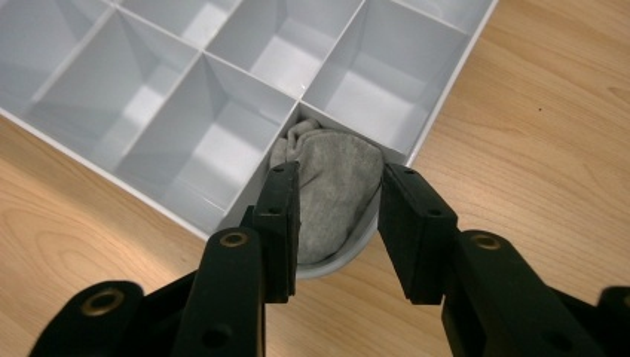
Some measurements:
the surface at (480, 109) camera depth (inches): 9
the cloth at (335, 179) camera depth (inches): 6
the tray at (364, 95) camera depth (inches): 9
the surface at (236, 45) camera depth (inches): 8
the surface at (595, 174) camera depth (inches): 8
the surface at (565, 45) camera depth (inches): 9
